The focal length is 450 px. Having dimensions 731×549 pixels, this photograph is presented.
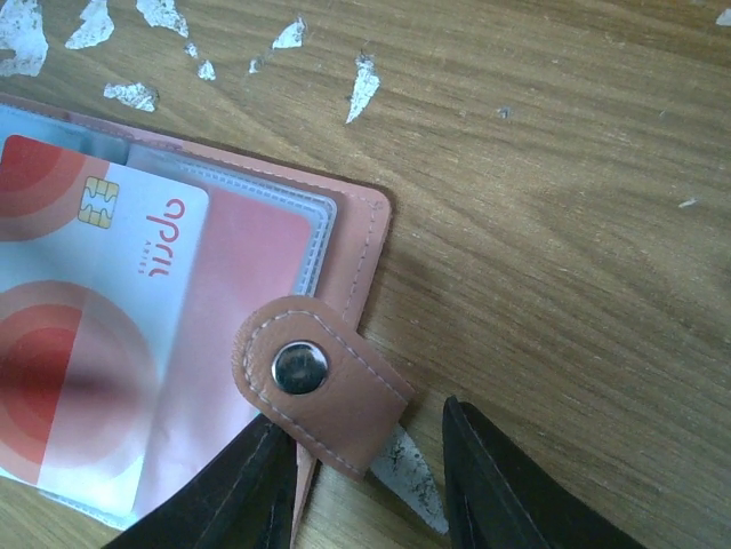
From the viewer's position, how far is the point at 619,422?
0.09 m

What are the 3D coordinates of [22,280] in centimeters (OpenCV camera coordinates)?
(-8.7, 0.1, 11.1)

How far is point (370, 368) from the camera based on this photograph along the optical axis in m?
0.08

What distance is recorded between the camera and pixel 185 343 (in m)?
0.11

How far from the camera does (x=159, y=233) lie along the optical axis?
10.7cm

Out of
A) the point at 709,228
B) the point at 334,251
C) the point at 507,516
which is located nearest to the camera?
the point at 507,516

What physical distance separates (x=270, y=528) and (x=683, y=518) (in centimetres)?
7.8

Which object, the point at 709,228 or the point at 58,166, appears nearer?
the point at 709,228

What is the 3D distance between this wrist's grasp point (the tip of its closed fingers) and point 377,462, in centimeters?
1.3

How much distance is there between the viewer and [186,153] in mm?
117

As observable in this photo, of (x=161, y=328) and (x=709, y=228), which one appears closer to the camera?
(x=709, y=228)

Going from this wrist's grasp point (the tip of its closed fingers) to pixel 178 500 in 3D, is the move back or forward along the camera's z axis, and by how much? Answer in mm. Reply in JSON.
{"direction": "back", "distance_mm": 37}

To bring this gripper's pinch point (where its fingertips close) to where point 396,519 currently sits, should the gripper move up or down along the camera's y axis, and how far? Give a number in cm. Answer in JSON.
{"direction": "down", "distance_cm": 2.3}

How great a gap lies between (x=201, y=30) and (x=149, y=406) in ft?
0.32

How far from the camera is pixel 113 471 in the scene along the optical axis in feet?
0.36

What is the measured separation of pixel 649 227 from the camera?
0.283 feet

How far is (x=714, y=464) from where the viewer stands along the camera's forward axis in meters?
0.08

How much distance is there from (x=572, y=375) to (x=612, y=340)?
0.034ft

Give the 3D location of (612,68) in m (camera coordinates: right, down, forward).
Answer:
(0.049, -0.041, 0.088)

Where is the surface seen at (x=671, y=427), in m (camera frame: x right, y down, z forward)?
(0.058, 0.029, 0.085)

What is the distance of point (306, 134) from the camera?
4.27 inches

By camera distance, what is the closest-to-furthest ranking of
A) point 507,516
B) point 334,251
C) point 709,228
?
point 507,516 < point 709,228 < point 334,251

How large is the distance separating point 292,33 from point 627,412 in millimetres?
113

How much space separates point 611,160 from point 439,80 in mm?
40

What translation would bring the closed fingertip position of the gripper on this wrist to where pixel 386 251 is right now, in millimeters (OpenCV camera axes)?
(4, -39, 7)

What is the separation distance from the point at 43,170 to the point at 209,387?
6.7cm

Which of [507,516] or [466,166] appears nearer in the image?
[507,516]
